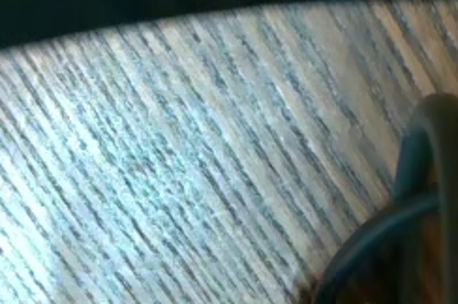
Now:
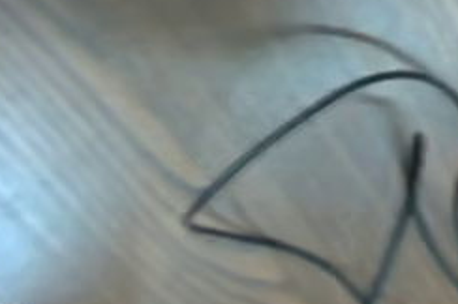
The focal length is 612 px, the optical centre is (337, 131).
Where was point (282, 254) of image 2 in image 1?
out of view
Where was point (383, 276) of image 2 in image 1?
out of view
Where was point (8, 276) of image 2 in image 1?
out of view
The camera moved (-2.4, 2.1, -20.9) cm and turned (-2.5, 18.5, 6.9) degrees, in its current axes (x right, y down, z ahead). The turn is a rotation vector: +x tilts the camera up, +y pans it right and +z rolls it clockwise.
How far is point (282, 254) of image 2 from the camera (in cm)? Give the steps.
Match in image 1: out of view, so can't triangulate
Estimated depth: about 31.9 cm
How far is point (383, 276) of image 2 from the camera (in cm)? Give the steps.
Match in image 1: out of view, so can't triangulate
Estimated depth: about 33.3 cm
